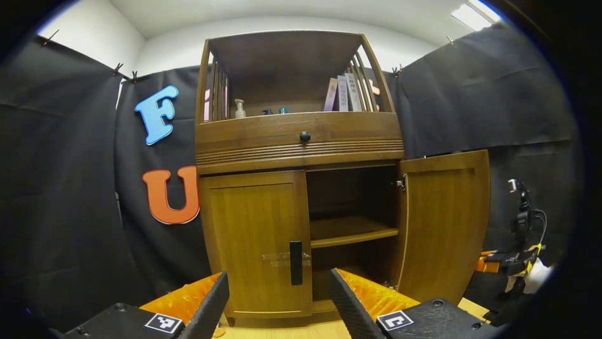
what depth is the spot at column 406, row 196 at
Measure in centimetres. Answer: From the viewpoint of this photo, the spot at column 406, row 196 is 45.5 centimetres away.
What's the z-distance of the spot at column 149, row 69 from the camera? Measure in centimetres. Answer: The depth of the spot at column 149, row 69 is 92.6 centimetres.
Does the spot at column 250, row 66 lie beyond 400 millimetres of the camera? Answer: Yes
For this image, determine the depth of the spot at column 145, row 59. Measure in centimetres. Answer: From where the picture was taken, the spot at column 145, row 59 is about 93.2 centimetres away.
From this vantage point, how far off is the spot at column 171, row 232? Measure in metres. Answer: The range from the camera to the spot at column 171, row 232 is 0.744 metres.
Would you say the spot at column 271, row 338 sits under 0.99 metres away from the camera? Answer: Yes
